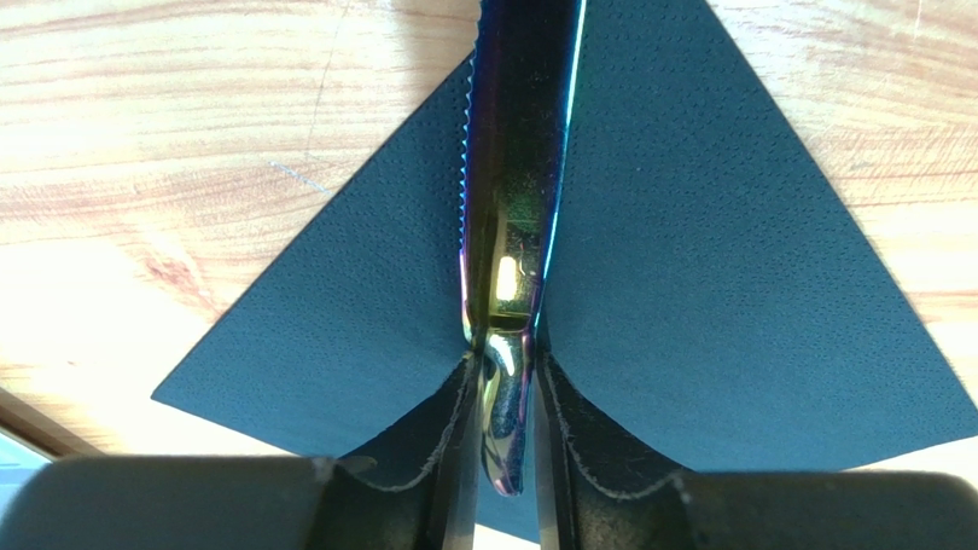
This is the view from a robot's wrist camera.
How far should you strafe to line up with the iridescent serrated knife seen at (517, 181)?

2 mm to the right.

